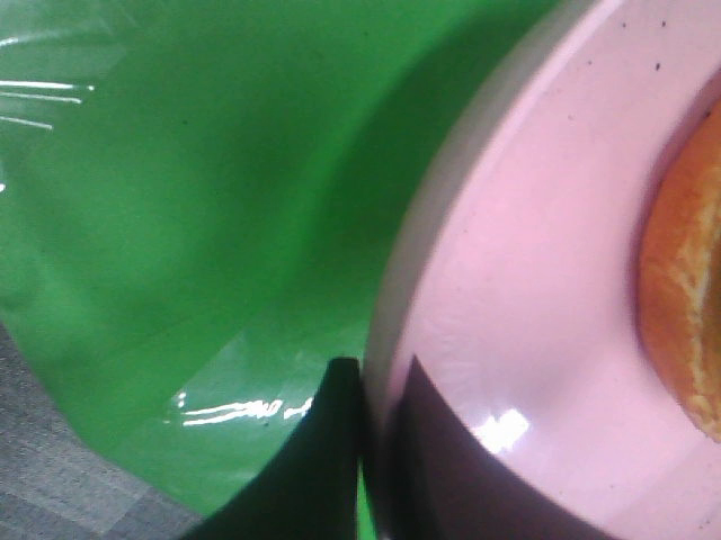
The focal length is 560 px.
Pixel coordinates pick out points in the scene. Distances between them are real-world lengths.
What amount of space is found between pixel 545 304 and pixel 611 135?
0.136ft

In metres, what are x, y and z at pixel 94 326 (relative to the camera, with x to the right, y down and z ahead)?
(-0.076, 0.022, 0.163)

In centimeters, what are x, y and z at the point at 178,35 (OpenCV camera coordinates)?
(-4.8, -5.6, 14.9)

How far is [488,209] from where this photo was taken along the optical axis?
117 mm

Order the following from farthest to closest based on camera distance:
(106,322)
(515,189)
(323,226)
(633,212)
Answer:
(323,226)
(106,322)
(633,212)
(515,189)

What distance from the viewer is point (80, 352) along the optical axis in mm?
163

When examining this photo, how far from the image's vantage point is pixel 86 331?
6.37 inches

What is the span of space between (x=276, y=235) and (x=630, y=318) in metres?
0.107

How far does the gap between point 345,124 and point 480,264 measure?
0.078 m

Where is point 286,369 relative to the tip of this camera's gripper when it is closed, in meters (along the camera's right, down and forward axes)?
(-0.026, 0.011, 0.079)

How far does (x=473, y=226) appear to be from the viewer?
11.7 cm

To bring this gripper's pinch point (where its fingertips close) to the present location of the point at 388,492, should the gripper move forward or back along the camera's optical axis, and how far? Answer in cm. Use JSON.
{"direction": "back", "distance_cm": 3.6}

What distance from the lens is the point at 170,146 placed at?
0.516 ft

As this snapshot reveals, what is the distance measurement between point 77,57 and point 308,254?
0.287ft

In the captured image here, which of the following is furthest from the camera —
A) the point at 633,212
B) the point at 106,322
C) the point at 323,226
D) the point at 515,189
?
the point at 323,226

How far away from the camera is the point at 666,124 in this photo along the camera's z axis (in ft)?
0.437

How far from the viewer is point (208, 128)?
16.0 centimetres

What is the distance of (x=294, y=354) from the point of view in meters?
0.199

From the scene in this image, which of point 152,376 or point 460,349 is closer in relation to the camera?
point 460,349

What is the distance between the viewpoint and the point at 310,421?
8.8cm

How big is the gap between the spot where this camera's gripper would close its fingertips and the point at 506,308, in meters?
0.039

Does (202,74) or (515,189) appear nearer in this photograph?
(515,189)

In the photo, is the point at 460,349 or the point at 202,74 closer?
the point at 460,349

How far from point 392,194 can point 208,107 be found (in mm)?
68

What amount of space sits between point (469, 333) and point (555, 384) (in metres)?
0.036

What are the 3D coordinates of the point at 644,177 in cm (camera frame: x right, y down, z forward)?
(6.9, -1.7, 13.8)

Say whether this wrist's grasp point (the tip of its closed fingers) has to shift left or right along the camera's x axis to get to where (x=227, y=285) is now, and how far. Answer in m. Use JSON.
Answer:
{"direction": "left", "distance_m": 0.043}
